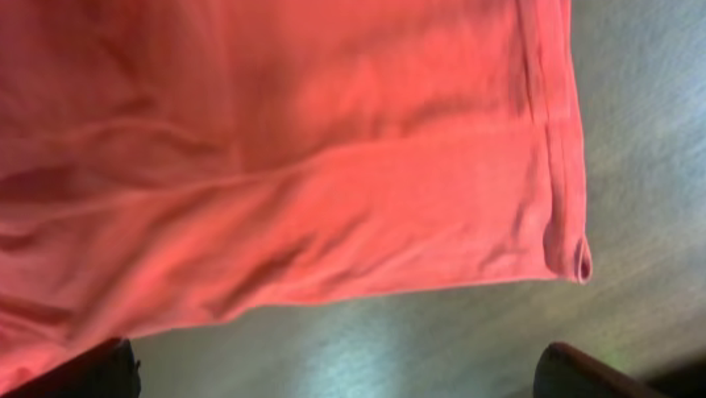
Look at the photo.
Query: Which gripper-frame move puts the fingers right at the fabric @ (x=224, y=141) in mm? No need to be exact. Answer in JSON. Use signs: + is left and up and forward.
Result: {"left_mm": 66, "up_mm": 2, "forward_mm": 170}
